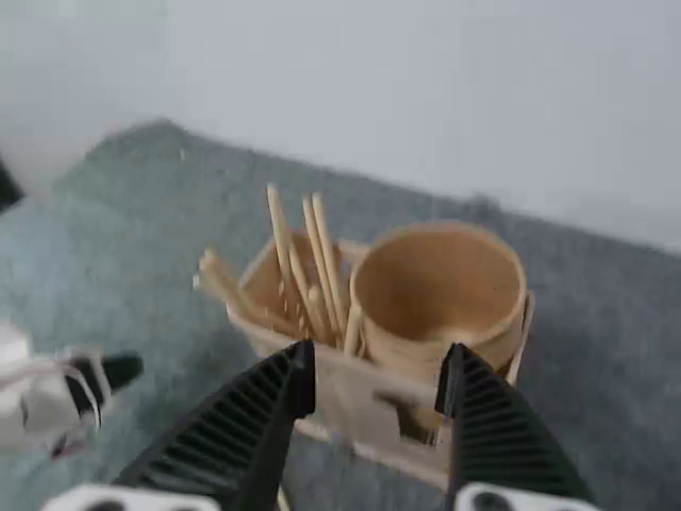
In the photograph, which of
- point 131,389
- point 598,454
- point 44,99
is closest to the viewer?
point 598,454

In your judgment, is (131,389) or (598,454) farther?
(131,389)

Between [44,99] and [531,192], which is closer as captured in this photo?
[531,192]

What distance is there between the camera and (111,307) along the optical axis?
47.8 cm

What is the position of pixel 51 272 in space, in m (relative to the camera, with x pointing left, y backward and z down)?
(0.307, -0.525, 0.023)

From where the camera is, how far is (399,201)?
19.86 inches

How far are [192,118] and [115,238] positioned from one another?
0.194m

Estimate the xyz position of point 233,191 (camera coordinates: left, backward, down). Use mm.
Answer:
(117, -557, -69)

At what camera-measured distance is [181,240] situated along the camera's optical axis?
1.706 feet

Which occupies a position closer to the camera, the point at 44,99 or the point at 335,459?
the point at 335,459

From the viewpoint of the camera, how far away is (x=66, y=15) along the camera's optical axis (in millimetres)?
599

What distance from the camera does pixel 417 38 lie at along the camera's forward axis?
0.405 meters

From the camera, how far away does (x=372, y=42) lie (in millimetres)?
428

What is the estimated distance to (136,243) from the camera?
0.530 meters

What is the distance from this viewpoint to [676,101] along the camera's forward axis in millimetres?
344

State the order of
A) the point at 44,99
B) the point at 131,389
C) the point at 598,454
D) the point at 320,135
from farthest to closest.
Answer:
1. the point at 44,99
2. the point at 320,135
3. the point at 131,389
4. the point at 598,454

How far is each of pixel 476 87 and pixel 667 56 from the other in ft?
0.446

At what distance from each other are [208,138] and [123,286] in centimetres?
23.5

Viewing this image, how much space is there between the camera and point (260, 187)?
0.553m

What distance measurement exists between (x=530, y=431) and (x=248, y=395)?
5.5 centimetres

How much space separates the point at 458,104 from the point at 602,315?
213mm

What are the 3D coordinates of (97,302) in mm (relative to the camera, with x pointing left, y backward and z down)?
(238, -485, 52)

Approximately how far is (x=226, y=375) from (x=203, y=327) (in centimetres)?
5.8
